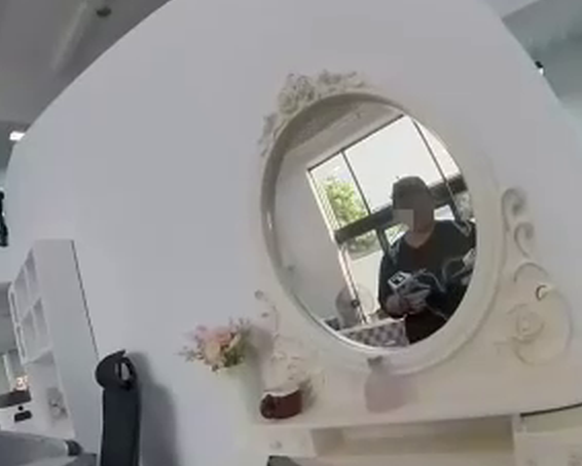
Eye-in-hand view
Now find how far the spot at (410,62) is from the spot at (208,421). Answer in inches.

45.8 inches.

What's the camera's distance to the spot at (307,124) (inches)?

32.0 inches.

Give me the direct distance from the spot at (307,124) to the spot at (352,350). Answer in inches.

21.5 inches.

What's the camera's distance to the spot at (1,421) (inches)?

55.7 inches.

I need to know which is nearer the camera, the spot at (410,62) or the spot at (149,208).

The spot at (410,62).

